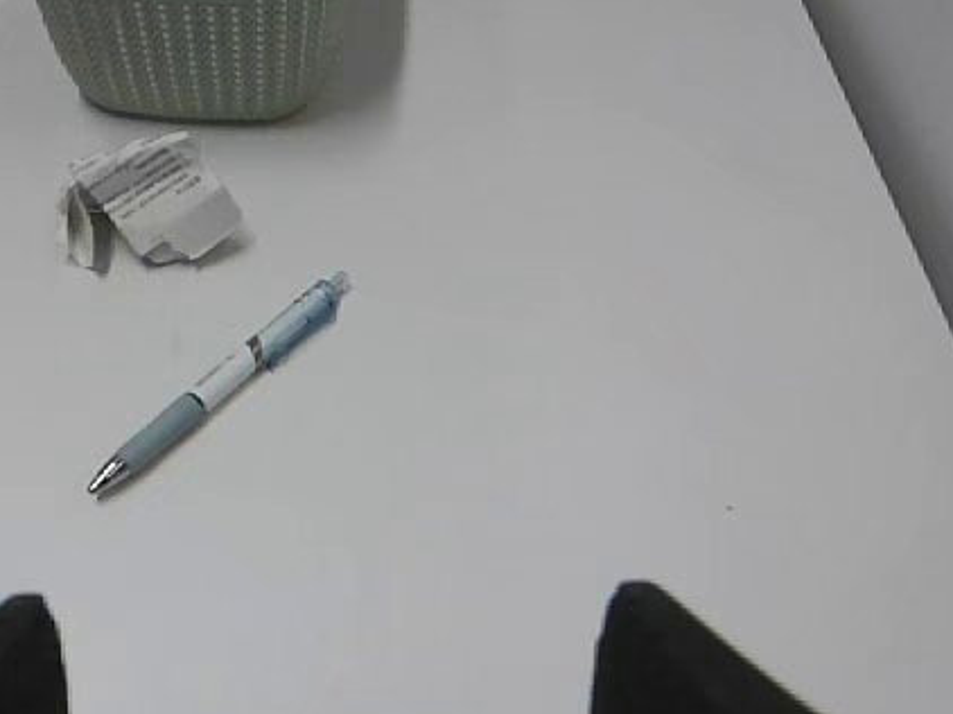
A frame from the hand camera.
> What depth would a depth sensor at the camera report for the pale blue pen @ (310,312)? Measure in centimeters. Leave out the unit.
45
> Move the end effector until it points at the basket @ (170,30) — how far in each direction, sideways and vertical? Measure in centimeters. Leave out the unit. Count right and up as positive.
-6, +4
